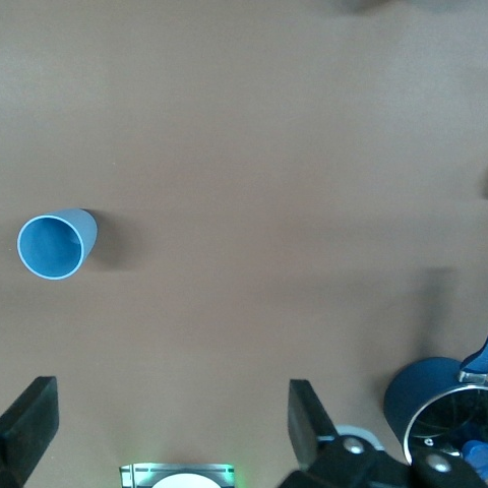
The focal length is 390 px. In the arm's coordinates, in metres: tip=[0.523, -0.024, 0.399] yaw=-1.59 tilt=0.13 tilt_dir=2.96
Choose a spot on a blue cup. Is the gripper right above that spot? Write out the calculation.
Blue cup: at (56, 241)
Where the gripper would land: (197, 217)
Offset right in the picture: about -0.193 m
Offset up in the picture: about -0.026 m
Picture right, in the arm's axes = (cos(yaw), sin(yaw)) = (cos(-1.59), sin(-1.59)) = (-0.019, -1.000)
Picture up, in the arm's axes = (-sin(yaw), cos(yaw)) = (1.000, -0.019)
Move = offset right * picture right + offset up * picture up = -0.193 * (-0.019, -1.000) + (-0.026) * (1.000, -0.019) = (-0.022, 0.193) m
Goal = tip + move = (0.523, -0.024) + (-0.022, 0.193) = (0.501, 0.169) m
Distance to move = sqrt((-0.022)^2 + 0.193^2) = 0.194 m
Lined up (within 0.02 m)? 0.194 >= 0.02, so no
